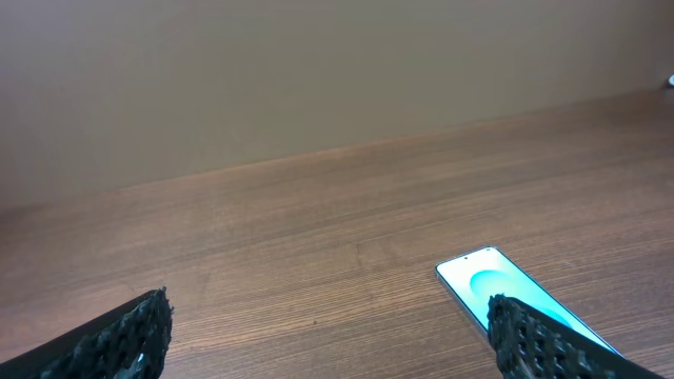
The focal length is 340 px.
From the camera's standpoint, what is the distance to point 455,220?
0.40 meters

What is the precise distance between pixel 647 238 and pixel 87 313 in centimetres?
57.3

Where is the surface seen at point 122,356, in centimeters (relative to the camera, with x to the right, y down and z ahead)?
(-5.0, 3.8, 7.8)

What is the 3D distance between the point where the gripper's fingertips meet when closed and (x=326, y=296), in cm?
24.2

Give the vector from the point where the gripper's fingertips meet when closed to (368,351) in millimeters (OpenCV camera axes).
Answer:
(25, 95, 177)

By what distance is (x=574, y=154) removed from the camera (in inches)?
19.76

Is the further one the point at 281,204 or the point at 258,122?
the point at 258,122

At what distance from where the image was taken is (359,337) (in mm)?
285

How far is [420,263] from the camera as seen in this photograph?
13.78 inches

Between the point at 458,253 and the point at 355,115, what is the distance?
330 millimetres

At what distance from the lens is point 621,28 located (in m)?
0.61

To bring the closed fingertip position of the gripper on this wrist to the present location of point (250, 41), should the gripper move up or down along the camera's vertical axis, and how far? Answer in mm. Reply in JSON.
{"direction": "up", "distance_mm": 260}

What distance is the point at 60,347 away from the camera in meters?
0.06

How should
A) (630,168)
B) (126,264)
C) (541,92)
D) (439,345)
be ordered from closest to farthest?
(439,345) → (126,264) → (630,168) → (541,92)

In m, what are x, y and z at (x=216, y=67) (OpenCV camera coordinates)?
(-0.187, -0.189, 0.524)

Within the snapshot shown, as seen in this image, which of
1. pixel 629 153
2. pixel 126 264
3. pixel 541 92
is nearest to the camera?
pixel 126 264

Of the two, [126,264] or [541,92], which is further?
[541,92]

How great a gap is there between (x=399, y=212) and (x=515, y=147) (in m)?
0.25

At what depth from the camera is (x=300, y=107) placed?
1.898ft

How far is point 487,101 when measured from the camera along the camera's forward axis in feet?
2.08

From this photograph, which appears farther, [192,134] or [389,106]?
[389,106]

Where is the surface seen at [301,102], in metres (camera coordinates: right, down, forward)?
(-0.060, -0.148, 0.574)

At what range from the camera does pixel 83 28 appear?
470 millimetres

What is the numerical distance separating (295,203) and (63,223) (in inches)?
14.20

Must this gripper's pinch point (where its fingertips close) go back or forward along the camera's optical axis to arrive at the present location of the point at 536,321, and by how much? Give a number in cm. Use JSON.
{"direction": "back", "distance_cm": 1.8}

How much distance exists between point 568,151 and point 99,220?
714 mm

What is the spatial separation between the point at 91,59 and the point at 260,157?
0.28 m
